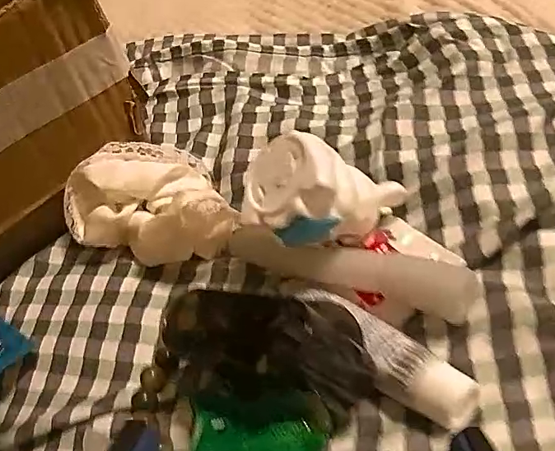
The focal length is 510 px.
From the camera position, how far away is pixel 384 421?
0.570 feet

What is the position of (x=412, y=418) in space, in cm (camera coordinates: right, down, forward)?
(4.9, 7.0, 17.2)

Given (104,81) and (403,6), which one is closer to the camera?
(104,81)

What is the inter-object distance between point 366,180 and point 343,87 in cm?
13.2

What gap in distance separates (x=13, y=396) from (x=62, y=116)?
0.475 ft

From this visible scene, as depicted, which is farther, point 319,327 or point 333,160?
point 333,160

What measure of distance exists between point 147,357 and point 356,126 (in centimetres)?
17.8

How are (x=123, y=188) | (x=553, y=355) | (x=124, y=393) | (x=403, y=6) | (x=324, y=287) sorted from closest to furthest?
1. (x=553, y=355)
2. (x=124, y=393)
3. (x=324, y=287)
4. (x=123, y=188)
5. (x=403, y=6)

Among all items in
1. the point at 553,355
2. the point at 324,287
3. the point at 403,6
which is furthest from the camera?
the point at 403,6

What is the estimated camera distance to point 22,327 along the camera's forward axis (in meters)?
0.249

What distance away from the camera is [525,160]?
0.240 m

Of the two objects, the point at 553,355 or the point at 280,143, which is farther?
the point at 280,143

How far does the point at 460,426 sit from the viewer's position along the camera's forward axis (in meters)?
0.160

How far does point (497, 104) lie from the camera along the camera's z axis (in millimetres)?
269

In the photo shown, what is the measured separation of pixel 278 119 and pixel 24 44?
164 millimetres

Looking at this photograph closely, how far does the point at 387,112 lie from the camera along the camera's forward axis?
0.939 feet

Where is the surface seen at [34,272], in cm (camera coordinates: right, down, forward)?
(-14.5, 2.4, 27.7)

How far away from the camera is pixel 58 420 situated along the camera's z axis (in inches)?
7.91

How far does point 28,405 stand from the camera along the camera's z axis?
21.5cm

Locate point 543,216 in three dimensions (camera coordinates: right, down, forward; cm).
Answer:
(12.1, -0.7, 21.1)

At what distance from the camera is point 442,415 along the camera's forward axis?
0.160 m

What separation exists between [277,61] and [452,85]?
13.7cm

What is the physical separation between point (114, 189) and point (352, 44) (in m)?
0.205
